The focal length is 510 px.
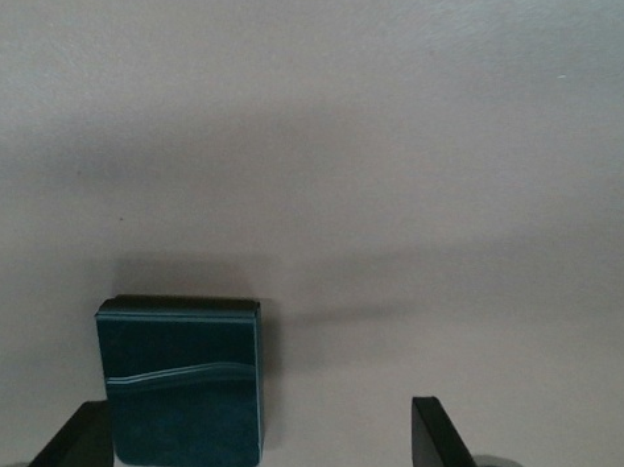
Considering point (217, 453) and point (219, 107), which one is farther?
point (217, 453)

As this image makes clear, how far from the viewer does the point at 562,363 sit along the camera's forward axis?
0.760 feet

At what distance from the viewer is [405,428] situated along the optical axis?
24.5cm

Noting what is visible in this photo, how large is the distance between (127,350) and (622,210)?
21.3cm

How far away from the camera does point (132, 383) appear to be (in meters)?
0.219

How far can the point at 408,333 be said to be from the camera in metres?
0.230

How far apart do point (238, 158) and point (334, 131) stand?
41 millimetres

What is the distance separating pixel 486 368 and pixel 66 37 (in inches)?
8.91

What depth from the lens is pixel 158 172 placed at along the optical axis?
0.691ft

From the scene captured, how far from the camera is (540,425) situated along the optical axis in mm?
242

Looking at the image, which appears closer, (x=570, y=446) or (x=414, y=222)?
(x=414, y=222)

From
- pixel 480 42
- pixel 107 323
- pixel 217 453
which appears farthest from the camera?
pixel 217 453

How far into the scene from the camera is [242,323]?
21.1cm

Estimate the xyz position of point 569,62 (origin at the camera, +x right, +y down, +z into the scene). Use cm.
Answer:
(9.7, -6.4, 19.2)

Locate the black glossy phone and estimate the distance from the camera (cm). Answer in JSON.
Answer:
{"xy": [182, 381], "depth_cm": 21.9}

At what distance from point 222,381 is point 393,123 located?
13.0cm

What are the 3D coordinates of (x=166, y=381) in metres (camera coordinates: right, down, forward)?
(-0.063, 0.064, 0.219)

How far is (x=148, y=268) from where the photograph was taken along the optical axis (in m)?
0.224
